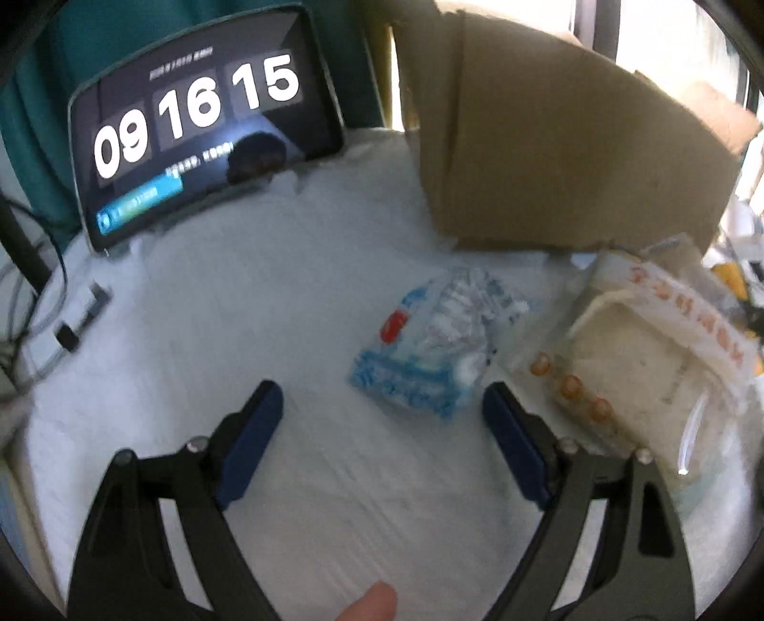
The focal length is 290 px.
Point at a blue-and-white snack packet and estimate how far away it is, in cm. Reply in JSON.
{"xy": [429, 344], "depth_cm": 10.1}
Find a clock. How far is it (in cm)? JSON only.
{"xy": [200, 124], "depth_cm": 16.9}
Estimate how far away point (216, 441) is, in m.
0.07
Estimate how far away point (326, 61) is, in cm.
20.5
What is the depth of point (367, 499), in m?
0.09
